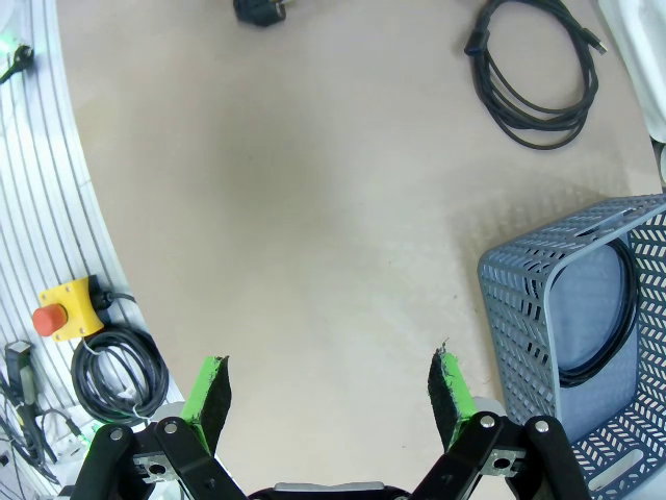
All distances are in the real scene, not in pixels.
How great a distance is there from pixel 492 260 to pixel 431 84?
0.164 meters

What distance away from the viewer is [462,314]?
333 mm

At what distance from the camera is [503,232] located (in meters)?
0.325

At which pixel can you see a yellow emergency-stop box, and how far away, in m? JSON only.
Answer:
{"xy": [61, 307], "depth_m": 0.390}

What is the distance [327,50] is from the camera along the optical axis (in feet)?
0.967

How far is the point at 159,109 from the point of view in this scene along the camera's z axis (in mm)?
293

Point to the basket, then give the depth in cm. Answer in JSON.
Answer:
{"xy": [542, 303], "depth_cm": 20.6}

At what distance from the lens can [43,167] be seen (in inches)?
16.62

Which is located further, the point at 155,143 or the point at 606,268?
the point at 606,268

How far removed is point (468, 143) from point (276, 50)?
190 mm

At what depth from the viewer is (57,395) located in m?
0.467

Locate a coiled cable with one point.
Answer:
(542, 73)

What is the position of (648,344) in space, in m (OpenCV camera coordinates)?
(0.383, 0.104, 0.329)

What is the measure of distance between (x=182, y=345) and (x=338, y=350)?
0.145 meters

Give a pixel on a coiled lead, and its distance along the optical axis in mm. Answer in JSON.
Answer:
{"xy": [117, 373], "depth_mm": 462}

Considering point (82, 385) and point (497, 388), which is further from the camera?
point (82, 385)

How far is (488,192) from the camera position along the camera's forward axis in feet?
1.047

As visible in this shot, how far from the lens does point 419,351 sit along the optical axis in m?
0.335

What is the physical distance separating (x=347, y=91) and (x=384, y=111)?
0.037m

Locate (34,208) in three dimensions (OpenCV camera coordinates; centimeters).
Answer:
(-44.1, -7.3, 42.9)
